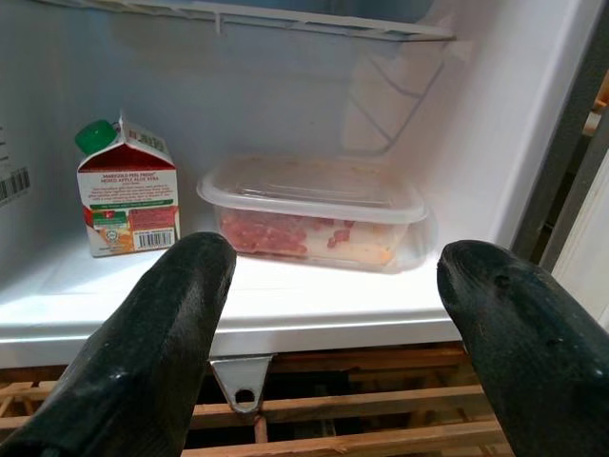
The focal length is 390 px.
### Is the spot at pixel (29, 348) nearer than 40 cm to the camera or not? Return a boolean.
true

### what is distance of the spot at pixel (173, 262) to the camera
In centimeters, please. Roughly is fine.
8 cm

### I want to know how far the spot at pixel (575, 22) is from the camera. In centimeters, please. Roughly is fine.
22 cm

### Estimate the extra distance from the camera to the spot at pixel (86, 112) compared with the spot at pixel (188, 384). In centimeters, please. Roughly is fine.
28 cm

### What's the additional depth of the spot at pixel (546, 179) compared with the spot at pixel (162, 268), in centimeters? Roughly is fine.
17 cm

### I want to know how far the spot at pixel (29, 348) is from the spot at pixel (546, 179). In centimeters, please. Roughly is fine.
34 cm

